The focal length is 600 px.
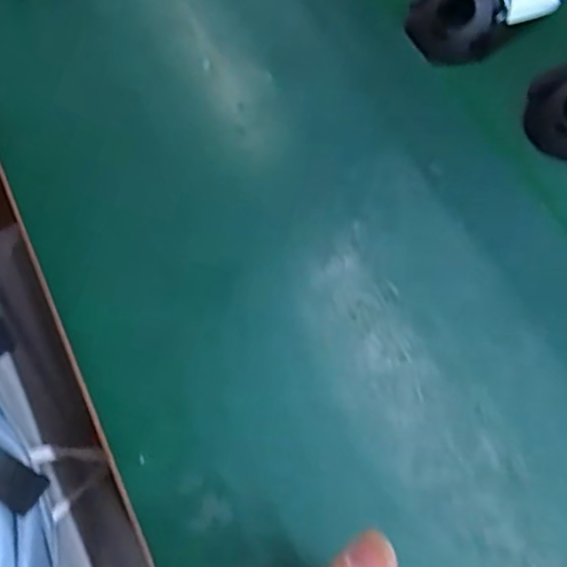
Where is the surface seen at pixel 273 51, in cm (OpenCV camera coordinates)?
(-0.8, -18.0, 45.7)

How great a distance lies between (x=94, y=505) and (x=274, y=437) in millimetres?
180

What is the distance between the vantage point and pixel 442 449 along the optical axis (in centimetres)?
34.0

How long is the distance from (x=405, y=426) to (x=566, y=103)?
0.796 ft

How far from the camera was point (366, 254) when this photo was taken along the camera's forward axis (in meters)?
0.372

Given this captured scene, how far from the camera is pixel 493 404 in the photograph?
349 mm

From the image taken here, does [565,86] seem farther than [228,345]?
Yes

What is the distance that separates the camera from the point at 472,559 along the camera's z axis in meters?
0.321

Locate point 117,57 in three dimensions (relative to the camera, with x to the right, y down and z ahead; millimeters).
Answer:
(-125, -171, 437)

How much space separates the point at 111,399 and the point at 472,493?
0.650 ft

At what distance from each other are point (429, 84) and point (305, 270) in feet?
0.515

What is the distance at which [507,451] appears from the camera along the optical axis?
34.2 centimetres

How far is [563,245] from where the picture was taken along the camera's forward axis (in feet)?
1.286

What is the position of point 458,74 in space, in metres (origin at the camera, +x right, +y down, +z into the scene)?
(0.124, -0.149, 0.431)

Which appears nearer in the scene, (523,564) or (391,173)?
(523,564)

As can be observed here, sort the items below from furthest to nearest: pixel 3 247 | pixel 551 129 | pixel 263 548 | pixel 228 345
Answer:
pixel 3 247 → pixel 551 129 → pixel 228 345 → pixel 263 548

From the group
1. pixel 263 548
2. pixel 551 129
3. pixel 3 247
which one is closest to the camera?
pixel 263 548

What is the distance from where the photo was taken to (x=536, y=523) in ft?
1.080

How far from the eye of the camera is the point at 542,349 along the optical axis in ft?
1.194

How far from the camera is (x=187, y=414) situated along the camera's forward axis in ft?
1.100

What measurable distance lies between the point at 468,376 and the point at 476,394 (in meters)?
0.010

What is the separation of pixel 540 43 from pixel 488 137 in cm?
10.3
